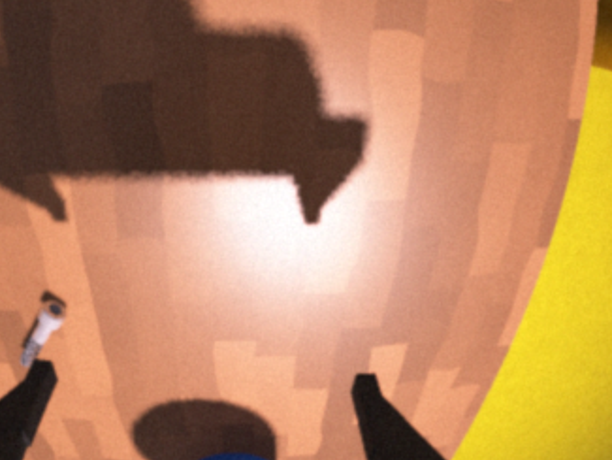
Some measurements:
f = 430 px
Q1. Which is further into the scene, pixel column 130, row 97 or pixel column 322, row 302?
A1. pixel column 322, row 302

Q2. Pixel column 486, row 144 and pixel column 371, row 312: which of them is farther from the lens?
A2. pixel column 371, row 312

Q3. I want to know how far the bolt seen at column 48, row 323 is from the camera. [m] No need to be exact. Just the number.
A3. 0.17

